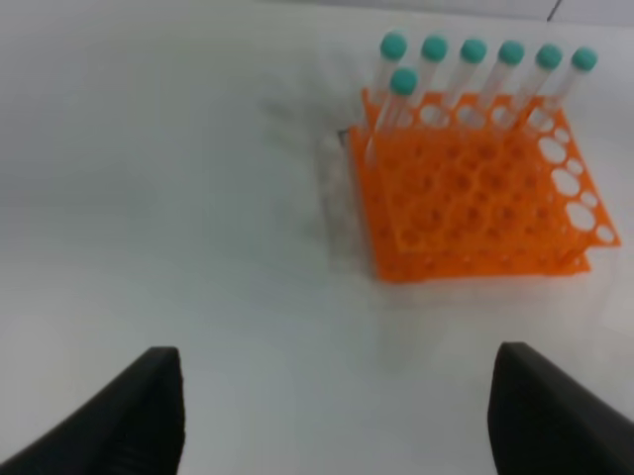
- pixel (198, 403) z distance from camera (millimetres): 415
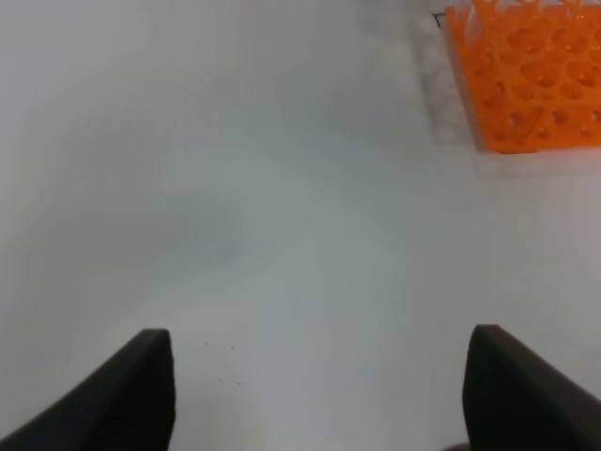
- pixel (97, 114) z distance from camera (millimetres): 445
